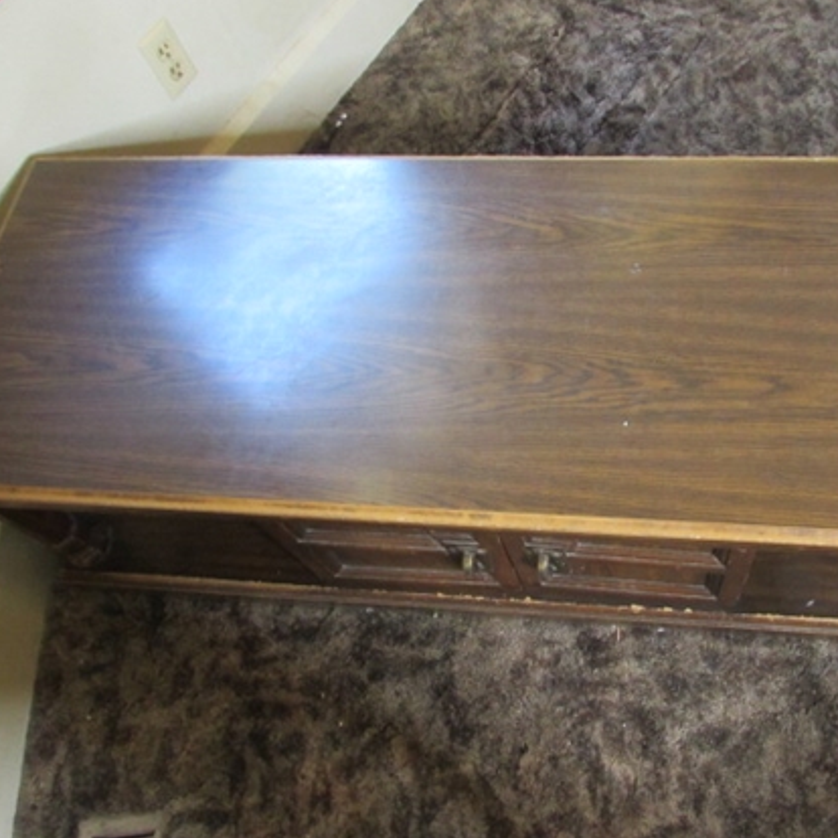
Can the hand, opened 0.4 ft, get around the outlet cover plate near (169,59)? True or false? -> true
